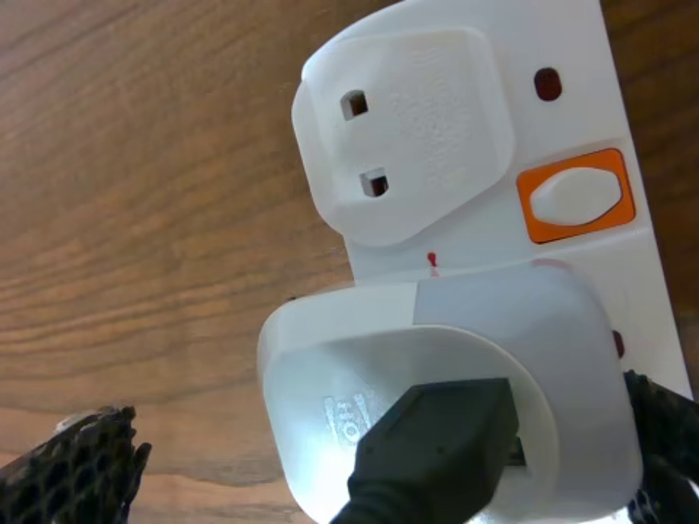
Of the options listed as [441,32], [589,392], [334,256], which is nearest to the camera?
[589,392]

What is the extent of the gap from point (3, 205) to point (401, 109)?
201mm

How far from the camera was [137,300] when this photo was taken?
0.18 m

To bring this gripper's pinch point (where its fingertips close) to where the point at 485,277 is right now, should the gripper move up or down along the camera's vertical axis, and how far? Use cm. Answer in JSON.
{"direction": "up", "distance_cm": 3.2}

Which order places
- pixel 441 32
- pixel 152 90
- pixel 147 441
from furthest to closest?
1. pixel 147 441
2. pixel 152 90
3. pixel 441 32

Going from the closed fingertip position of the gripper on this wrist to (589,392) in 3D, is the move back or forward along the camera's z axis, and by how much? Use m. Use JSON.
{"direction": "back", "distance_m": 0.024}

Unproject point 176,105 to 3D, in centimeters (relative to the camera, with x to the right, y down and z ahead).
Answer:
(-6.0, -5.4, 16.3)

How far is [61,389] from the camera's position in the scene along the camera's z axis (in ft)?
0.70

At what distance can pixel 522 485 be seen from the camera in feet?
0.24

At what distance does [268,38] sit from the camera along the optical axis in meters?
0.14

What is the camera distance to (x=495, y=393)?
0.07 metres

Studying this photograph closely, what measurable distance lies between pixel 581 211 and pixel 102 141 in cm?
16.9

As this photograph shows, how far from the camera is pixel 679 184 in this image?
4.22 inches

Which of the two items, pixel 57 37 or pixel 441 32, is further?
pixel 57 37

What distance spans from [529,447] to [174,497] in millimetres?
171

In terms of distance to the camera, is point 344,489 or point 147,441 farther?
point 147,441

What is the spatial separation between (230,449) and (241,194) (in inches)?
3.74

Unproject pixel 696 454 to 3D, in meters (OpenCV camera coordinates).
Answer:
(0.052, 0.029, 0.070)

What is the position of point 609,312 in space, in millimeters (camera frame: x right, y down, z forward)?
(54, 10, 97)

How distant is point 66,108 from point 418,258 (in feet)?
0.53

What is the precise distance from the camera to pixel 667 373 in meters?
0.10

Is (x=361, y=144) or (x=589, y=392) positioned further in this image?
(x=361, y=144)

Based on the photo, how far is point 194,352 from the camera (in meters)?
0.18

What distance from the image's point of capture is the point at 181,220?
0.557ft

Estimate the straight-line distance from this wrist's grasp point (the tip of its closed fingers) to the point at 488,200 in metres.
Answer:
0.06

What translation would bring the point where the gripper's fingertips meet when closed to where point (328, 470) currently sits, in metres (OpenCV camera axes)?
(-0.004, 0.006, -0.004)
